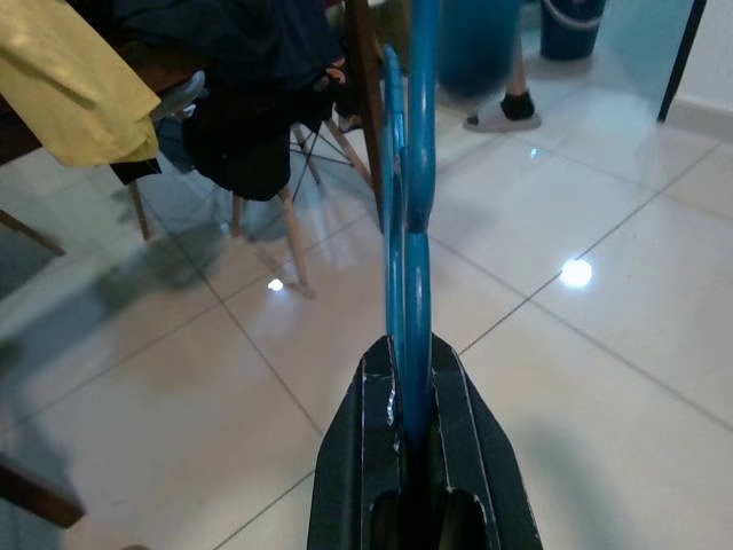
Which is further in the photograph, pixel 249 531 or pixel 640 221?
pixel 640 221

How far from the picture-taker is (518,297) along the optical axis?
3.303ft

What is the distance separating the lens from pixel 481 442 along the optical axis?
0.236ft

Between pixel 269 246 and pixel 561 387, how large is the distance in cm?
79.4

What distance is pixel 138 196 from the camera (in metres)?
1.307

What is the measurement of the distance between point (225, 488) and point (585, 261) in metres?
0.879

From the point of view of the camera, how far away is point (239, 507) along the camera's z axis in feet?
2.558

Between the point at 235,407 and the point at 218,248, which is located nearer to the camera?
the point at 235,407

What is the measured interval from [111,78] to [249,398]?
618 millimetres

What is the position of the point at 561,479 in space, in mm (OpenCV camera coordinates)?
(317, 335, 746)

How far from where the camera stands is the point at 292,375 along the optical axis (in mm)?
946

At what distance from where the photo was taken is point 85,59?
50.6cm

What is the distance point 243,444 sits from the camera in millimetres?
857

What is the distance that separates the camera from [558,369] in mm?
875

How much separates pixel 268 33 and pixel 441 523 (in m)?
0.723

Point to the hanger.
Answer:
(409, 173)

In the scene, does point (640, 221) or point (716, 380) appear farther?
point (640, 221)

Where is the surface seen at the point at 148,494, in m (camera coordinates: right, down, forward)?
(-0.386, 0.391, 0.815)
